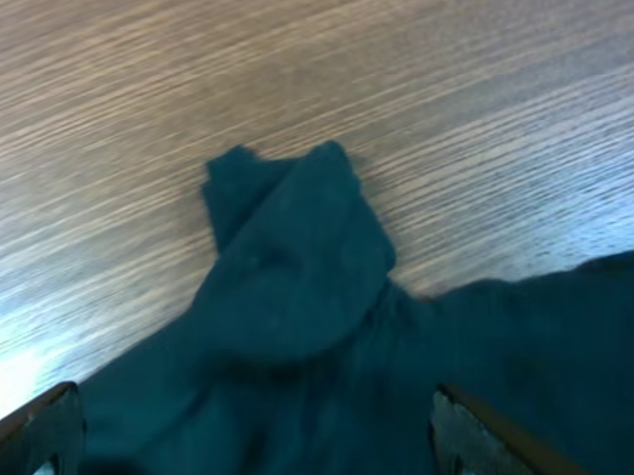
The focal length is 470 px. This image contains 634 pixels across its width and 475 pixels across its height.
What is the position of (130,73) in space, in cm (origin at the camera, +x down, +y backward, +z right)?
(-6.4, -17.4, -7.3)

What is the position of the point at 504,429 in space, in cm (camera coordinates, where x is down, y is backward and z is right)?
(3.0, -7.6, 2.9)

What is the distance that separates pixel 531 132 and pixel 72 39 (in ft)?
0.599

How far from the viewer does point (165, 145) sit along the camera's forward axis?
6.67 inches

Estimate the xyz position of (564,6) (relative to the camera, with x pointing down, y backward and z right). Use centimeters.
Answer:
(-9.3, -20.0, 9.9)

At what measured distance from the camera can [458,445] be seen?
86 mm

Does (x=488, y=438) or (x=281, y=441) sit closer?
(x=488, y=438)

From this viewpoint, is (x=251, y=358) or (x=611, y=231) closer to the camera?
(x=251, y=358)

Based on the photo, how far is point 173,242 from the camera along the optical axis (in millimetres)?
162

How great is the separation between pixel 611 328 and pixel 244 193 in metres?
0.137

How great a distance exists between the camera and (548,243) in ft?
0.584

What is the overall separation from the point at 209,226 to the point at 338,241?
1.82 inches

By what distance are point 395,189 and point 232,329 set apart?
7.8 cm

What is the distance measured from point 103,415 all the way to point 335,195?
0.352 feet

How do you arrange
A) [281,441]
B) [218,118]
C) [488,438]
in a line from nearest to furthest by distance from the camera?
[488,438] → [281,441] → [218,118]

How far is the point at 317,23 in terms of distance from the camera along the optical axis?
0.187m

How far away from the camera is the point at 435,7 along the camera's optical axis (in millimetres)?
194

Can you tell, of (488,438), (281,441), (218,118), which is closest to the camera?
(488,438)

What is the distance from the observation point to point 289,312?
156 millimetres

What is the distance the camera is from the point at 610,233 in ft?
0.595

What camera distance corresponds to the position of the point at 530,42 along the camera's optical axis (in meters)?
0.195

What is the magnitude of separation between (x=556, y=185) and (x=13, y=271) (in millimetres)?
201

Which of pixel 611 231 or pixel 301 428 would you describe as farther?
pixel 611 231
